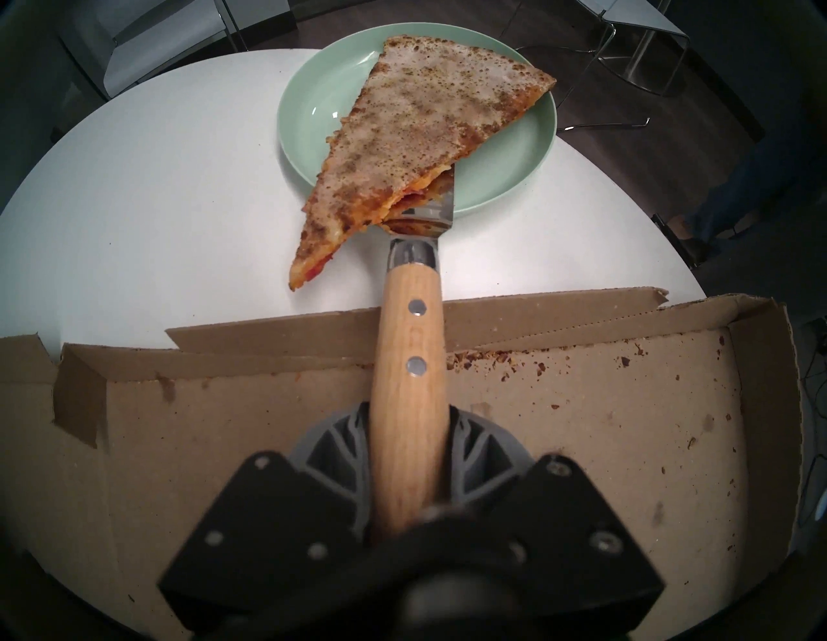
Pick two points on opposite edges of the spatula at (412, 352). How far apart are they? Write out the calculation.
Physical size ≈ 2.6 cm
Edges: (376, 351), (445, 353)
Apparent size = √((445 - 376)² + (353 - 351)²) = 69 px
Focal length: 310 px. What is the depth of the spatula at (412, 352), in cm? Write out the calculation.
Depth = focal length × physical size / apparent size = 310 × 2.6 / 69 = 11.7 cm
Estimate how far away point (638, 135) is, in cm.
113.8
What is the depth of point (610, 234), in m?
0.190
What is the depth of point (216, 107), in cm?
22.4
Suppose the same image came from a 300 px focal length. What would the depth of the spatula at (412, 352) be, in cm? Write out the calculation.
Depth = focal length × physical size / apparent size = 300 × 2.6 / 69 = 11.3 cm
